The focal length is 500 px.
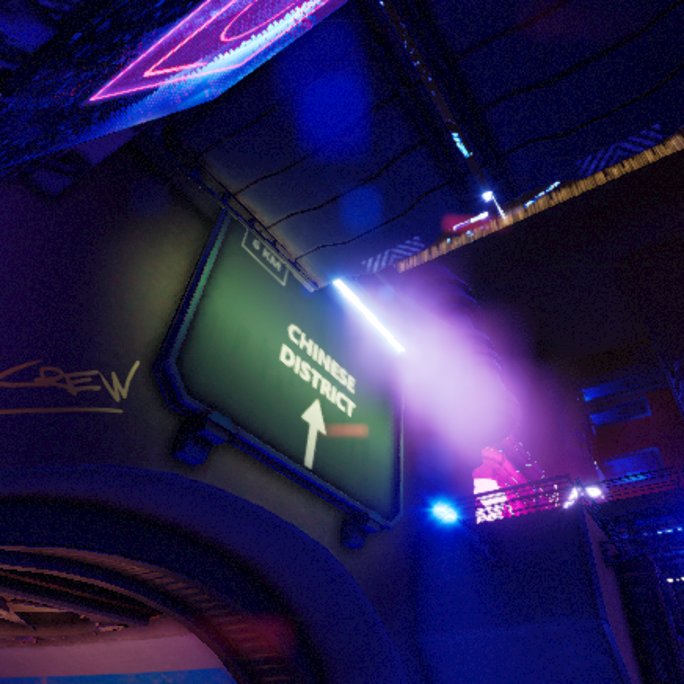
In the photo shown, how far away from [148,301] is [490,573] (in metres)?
10.7

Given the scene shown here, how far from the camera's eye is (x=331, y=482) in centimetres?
1156

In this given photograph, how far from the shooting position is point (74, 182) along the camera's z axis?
31.2 feet

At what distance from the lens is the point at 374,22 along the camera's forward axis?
677 cm

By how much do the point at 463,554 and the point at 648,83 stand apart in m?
12.0

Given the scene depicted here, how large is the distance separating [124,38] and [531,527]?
13.6 meters

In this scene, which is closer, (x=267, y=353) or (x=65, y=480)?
(x=65, y=480)

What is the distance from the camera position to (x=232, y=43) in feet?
15.5

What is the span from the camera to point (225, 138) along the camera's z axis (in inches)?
330

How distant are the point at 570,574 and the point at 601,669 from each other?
80.2 inches

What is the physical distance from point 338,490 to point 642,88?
31.2 feet

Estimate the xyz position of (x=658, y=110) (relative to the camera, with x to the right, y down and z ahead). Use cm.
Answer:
(482, -352, 711)

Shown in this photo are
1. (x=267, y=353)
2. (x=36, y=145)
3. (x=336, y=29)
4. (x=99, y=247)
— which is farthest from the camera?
(x=267, y=353)

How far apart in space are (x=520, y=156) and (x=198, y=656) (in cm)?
1618

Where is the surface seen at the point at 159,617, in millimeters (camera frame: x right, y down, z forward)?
(-5408, 8358, 16006)

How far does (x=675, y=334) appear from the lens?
223 feet

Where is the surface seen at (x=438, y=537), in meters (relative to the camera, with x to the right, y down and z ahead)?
(2.91, 5.75, 14.52)

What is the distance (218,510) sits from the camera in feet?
35.0

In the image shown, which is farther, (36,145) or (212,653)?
(212,653)

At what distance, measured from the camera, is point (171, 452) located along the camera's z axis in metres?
9.17

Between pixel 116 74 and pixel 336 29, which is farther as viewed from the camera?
pixel 336 29

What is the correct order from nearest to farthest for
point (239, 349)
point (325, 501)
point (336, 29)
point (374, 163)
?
1. point (336, 29)
2. point (374, 163)
3. point (239, 349)
4. point (325, 501)

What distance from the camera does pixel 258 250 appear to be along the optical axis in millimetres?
12235
